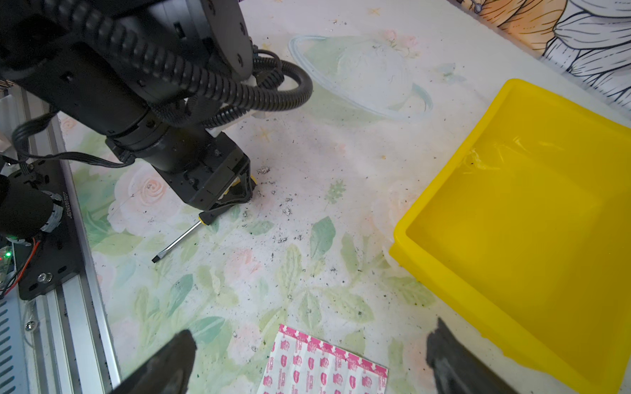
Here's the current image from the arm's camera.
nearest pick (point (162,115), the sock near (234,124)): not visible
